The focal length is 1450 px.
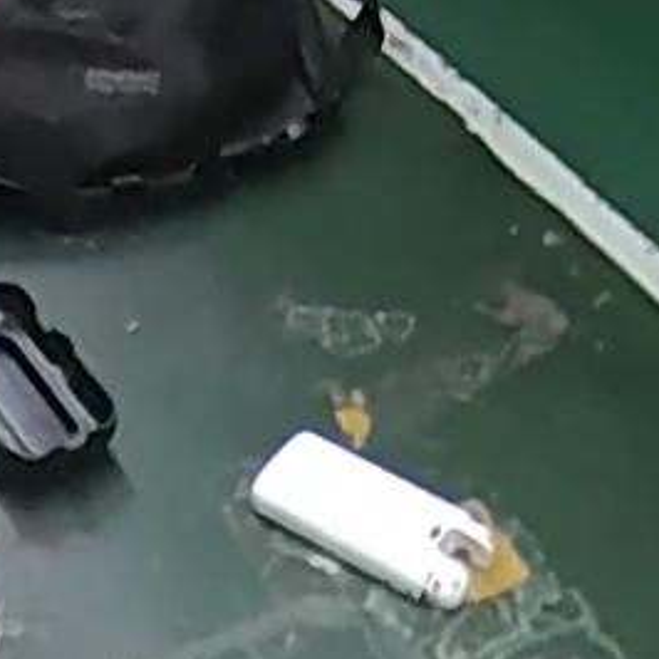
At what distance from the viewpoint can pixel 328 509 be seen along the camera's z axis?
596 millimetres

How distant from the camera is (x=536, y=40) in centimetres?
140.4

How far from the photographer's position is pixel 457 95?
85.7cm

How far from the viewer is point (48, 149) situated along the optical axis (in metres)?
0.719

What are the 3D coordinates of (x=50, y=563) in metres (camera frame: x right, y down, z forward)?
(-0.111, 0.094, 0.579)

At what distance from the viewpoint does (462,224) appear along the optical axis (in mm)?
757

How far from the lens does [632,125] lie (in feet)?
4.000

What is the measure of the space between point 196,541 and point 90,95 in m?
0.260

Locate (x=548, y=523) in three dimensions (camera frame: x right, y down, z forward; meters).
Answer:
(0.090, 0.080, 0.619)

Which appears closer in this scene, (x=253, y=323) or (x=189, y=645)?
(x=189, y=645)

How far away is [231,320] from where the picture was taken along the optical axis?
0.686m

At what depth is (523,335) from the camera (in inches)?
27.87

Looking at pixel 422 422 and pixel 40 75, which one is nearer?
pixel 422 422

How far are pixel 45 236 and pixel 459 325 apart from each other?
20.8 centimetres

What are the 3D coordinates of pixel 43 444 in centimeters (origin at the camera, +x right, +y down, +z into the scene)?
(-12.4, 5.0, 62.4)

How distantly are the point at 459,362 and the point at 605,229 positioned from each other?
0.457 feet

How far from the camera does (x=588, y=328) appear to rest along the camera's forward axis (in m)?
0.715

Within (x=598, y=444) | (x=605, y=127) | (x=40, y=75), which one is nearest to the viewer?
(x=598, y=444)

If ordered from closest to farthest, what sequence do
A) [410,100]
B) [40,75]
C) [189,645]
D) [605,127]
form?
1. [189,645]
2. [40,75]
3. [410,100]
4. [605,127]

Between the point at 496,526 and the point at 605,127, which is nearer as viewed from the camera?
the point at 496,526

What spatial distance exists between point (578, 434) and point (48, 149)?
291mm

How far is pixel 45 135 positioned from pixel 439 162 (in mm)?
218

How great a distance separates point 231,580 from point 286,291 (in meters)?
0.165
